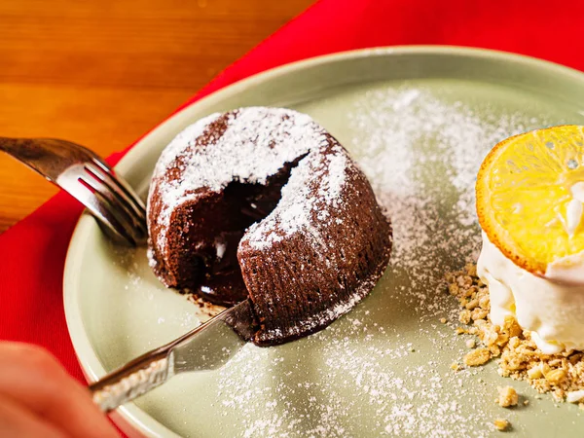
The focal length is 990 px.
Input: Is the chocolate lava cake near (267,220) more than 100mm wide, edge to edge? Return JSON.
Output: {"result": false}
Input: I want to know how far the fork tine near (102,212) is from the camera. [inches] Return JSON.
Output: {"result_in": 12.5}
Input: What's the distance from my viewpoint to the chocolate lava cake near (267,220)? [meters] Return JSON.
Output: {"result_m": 0.297}
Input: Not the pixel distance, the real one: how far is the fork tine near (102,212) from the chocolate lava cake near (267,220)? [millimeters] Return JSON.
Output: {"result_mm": 58}
